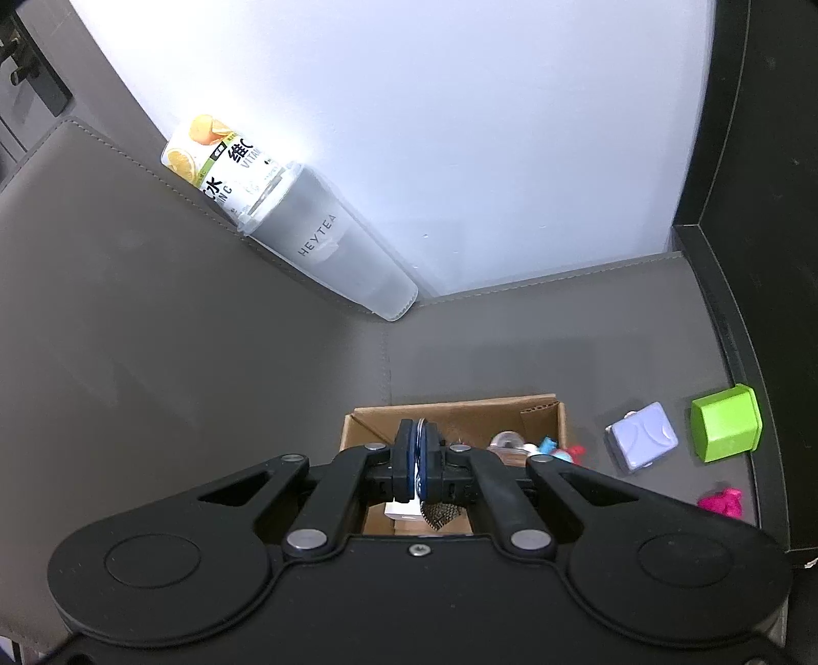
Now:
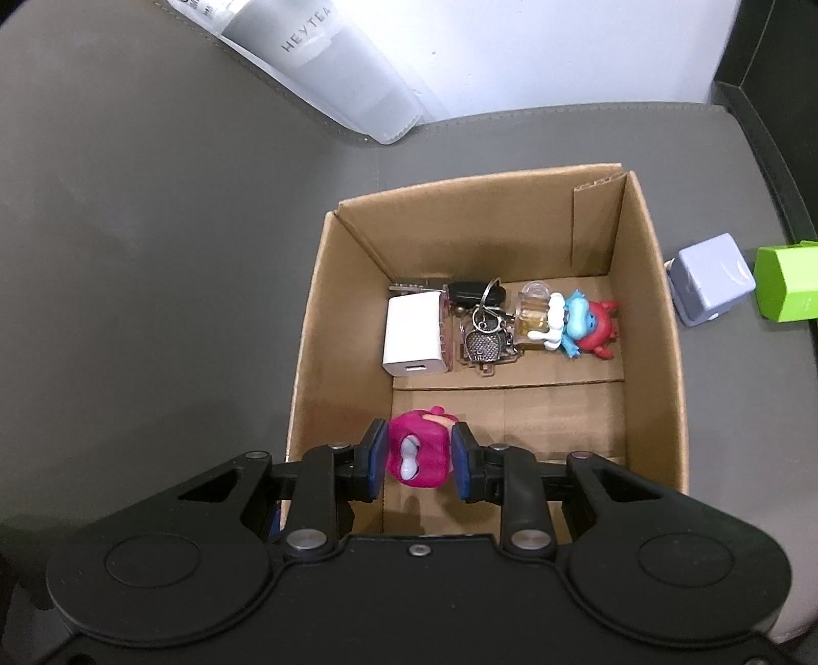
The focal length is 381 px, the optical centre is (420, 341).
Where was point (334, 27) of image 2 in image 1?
[339, 232]
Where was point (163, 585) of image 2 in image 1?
on the gripper
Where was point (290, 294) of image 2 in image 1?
[318, 457]
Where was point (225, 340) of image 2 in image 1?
hidden
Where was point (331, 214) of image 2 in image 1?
[349, 416]
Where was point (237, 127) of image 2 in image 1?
[270, 328]
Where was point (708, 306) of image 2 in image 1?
[634, 464]
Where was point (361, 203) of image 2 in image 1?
[371, 412]
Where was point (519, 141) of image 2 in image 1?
[497, 320]
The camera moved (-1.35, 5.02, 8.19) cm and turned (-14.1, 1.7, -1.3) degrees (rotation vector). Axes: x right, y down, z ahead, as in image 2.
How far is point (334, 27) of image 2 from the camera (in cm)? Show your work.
Same point in image 1: (339, 232)
Lens distortion: too large to triangulate
Depth by eye ≈ 19.1 cm
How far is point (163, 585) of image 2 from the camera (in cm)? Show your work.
Same point in image 1: it moves with the camera, so can't triangulate
Depth by eye ≈ 3.7 cm
